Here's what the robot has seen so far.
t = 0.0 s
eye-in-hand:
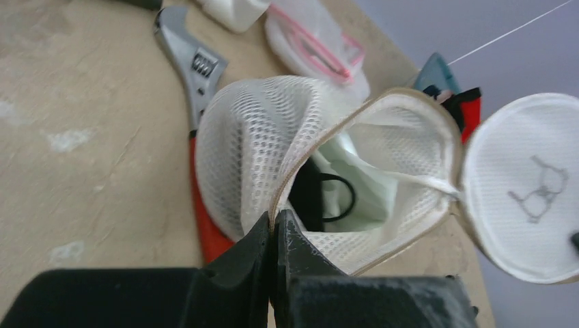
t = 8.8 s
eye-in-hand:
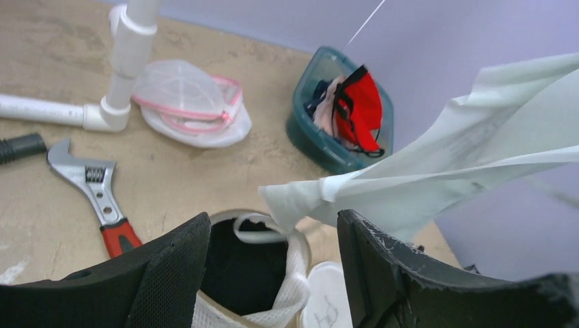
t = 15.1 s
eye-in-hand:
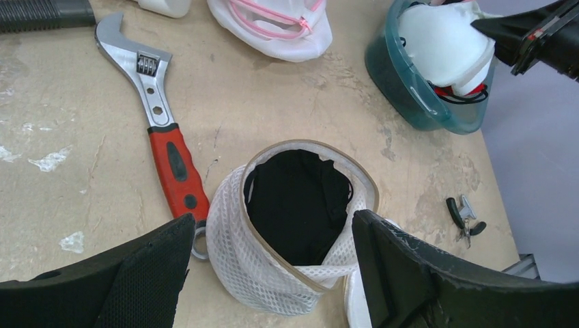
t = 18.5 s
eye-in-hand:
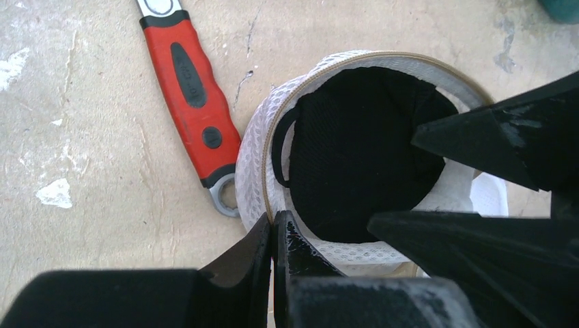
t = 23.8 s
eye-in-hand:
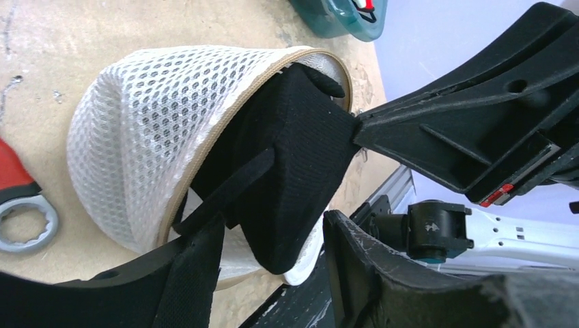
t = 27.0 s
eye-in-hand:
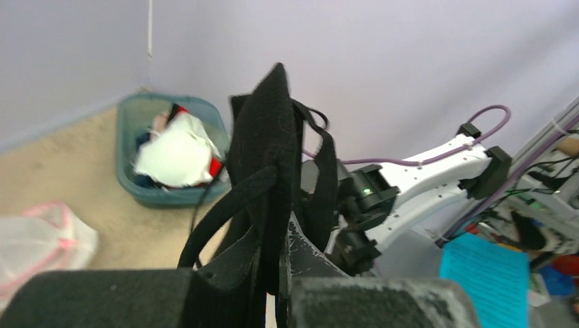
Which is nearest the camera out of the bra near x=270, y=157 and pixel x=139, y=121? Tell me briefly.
The bra near x=270, y=157, it seems.
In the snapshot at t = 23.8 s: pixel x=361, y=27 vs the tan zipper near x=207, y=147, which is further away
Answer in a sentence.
That would be pixel x=361, y=27.
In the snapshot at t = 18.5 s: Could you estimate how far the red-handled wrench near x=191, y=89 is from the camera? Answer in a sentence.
Its depth is about 18.0 cm.
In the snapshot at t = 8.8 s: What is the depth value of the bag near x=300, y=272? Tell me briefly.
Maybe 35.4 cm.
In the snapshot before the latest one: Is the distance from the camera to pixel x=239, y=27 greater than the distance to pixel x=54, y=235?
Yep.
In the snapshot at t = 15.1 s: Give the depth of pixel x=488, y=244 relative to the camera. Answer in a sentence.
It's roughly 57.1 cm from the lens.
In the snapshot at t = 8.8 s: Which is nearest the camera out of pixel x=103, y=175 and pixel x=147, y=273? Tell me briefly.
Closer: pixel x=147, y=273
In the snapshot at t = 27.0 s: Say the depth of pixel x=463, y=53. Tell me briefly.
Roughly 61.4 cm.
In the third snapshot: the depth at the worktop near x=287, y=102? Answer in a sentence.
It's about 38.7 cm away.
